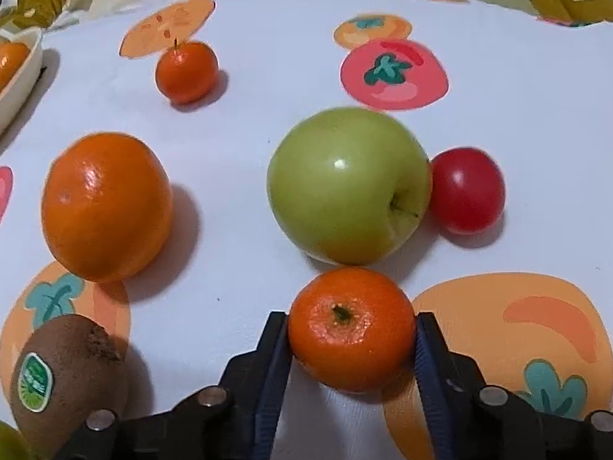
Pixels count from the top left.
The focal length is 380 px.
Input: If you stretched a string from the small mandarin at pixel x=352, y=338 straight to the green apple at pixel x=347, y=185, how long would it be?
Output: 4 cm
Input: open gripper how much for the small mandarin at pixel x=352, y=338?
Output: 4 cm
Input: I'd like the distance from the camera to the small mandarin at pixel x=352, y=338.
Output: 10 cm
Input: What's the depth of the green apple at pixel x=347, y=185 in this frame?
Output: 11 cm
